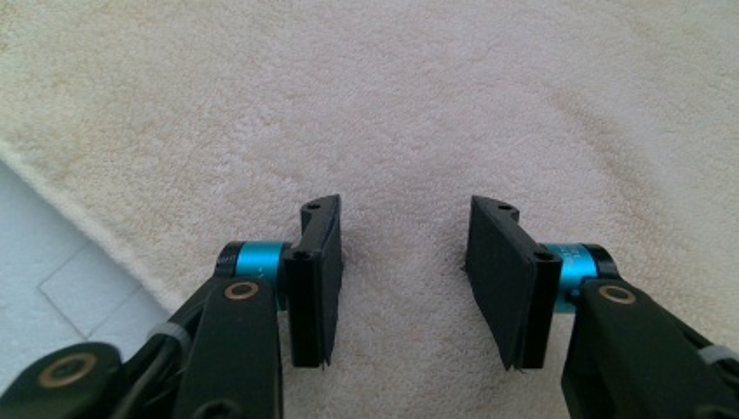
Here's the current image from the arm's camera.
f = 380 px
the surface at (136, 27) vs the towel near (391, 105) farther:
The surface at (136, 27).
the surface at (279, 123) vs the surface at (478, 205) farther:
The surface at (279, 123).
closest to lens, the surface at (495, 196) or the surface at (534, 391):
The surface at (534, 391).
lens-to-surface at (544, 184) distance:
10.9cm.
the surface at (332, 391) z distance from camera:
10.0cm.
